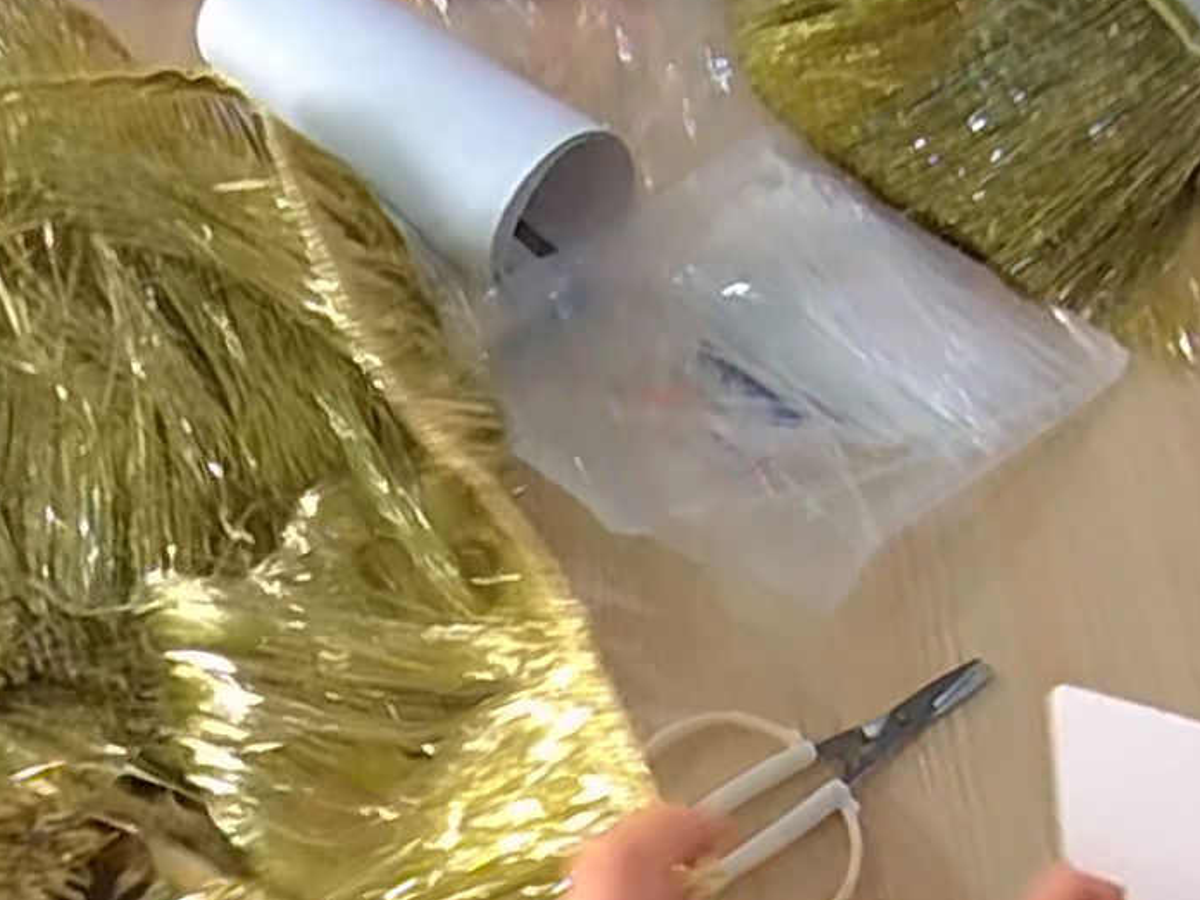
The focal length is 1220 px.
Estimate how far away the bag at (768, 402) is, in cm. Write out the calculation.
Endpoints: (484, 320), (1126, 361)
Actual size ≈ 27.5 cm
Apparent size = √((1126 − 484)² + (361 − 320)²) = 643 px
Distance from the camera = focal length × actual size ÷ apparent size = 1220 × 27.5 ÷ 643 = 52.2 cm
